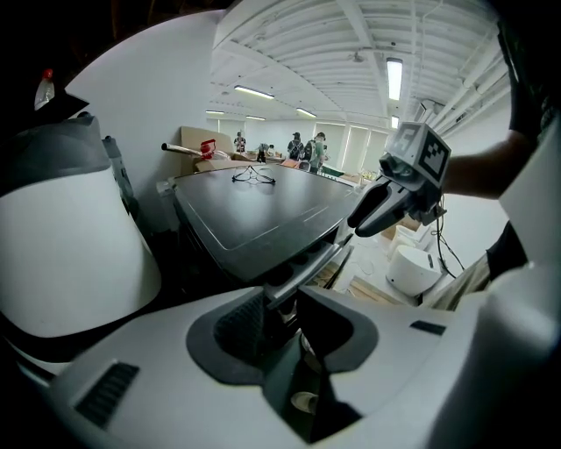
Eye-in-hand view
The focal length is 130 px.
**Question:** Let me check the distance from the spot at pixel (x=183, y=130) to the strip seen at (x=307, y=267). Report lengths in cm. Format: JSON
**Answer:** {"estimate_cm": 152.8}

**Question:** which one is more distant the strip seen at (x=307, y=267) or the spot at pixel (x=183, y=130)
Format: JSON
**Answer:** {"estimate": "spot at pixel (x=183, y=130)"}

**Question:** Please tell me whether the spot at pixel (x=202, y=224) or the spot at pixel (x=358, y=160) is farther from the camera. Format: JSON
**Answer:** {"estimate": "spot at pixel (x=358, y=160)"}

